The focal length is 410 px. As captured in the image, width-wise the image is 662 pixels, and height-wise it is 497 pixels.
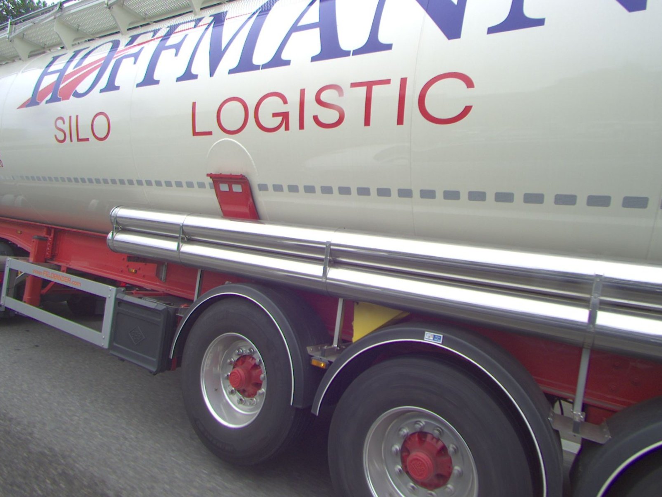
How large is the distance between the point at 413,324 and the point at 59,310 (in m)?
5.01

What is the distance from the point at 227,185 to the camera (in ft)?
9.76

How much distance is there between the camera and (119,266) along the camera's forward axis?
4263 millimetres

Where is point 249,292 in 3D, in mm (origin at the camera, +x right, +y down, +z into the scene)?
(-667, 345, 3319)

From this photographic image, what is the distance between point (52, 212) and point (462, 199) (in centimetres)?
479

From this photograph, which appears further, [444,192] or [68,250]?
[68,250]

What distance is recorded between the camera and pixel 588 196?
69.7 inches

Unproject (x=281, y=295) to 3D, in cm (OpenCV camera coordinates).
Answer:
(-38, 35, 315)

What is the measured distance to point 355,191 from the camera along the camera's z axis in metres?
2.36

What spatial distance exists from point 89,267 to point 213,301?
1.86m

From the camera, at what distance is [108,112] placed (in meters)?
3.57

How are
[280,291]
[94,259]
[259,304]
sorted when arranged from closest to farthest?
1. [280,291]
2. [259,304]
3. [94,259]

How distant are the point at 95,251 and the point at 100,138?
1394 mm

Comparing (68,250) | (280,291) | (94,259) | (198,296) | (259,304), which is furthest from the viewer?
(68,250)

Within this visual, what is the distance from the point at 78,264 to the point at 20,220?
2.09 m

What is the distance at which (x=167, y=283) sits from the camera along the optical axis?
12.7 ft

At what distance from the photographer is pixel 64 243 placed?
489 centimetres

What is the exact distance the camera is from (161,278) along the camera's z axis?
12.6 ft

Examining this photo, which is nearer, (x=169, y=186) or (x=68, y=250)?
(x=169, y=186)

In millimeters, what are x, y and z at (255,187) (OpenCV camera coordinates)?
(-524, -410, 2864)

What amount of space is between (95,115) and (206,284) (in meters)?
1.76

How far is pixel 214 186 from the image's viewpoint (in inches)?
121

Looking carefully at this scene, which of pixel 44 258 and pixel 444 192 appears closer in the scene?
pixel 444 192
